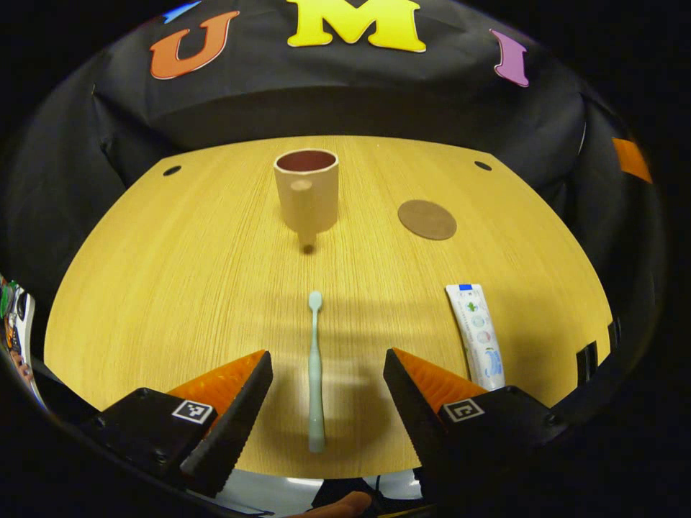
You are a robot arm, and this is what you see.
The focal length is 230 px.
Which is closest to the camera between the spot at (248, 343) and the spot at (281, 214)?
the spot at (248, 343)

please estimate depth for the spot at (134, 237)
24.6 cm

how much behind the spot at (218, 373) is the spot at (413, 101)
32.3 cm

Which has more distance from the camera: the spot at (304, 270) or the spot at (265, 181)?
the spot at (265, 181)

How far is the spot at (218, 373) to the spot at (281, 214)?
23.4 cm

